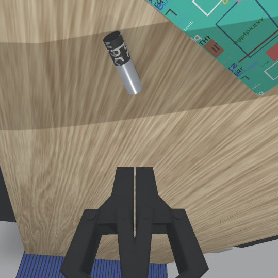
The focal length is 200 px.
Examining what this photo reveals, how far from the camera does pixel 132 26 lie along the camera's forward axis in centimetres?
19.1

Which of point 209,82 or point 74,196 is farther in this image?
point 74,196

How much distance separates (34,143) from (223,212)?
0.53m

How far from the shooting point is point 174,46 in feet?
0.68

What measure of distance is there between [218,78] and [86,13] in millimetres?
155

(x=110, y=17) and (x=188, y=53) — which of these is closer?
(x=110, y=17)

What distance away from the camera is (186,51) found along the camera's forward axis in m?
0.21

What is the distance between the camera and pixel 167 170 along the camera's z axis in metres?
0.41

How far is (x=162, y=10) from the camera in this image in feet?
0.52

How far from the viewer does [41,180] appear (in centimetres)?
45.2

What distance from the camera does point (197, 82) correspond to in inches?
9.45

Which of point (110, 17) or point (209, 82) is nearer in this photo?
point (110, 17)

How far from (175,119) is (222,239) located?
2.579ft

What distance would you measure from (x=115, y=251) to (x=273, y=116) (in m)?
1.12

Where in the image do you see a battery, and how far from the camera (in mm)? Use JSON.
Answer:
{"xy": [123, 62], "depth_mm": 201}

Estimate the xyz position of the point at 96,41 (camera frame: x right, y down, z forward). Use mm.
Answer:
(-43, -98, 203)

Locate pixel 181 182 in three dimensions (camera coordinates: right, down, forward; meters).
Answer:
(0.094, 0.095, 0.446)

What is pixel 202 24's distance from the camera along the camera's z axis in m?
0.17
